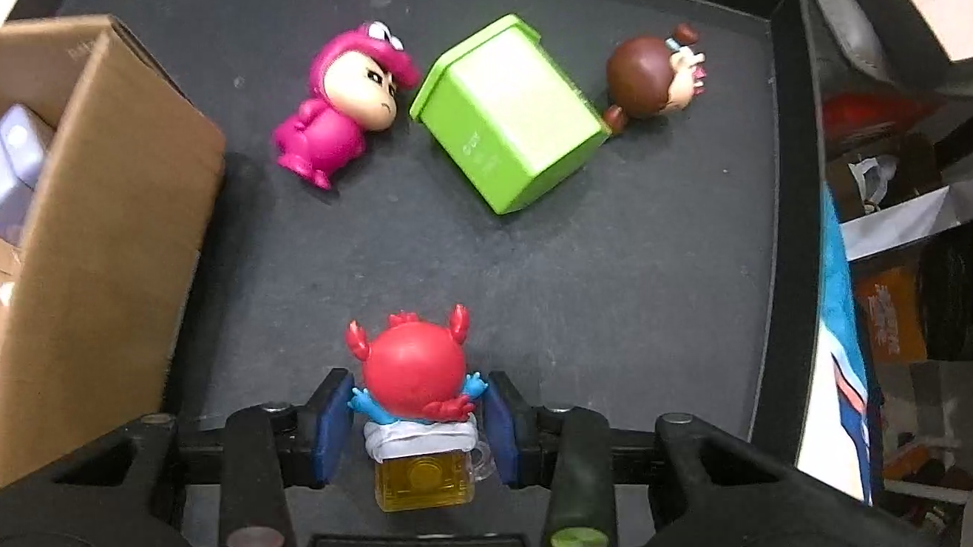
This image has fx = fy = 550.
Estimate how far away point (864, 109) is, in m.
0.37
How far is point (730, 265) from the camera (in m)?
0.20
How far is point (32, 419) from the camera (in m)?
0.12
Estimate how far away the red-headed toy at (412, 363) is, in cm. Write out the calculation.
Real size ≈ 2.7 cm
Edge pixels: (406, 312), (421, 422)
Size in the image = √((421 − 406)² + (422 − 312)²) = 111 px
Depth = focal length × real size / size in the image = 550 × 2.7 / 111 = 13.4 cm
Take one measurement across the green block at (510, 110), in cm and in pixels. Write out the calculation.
Real size ≈ 4.7 cm
Edge pixels: (451, 155), (562, 72)
Size in the image = √((562 − 451)² + (155 − 72)²) = 139 px
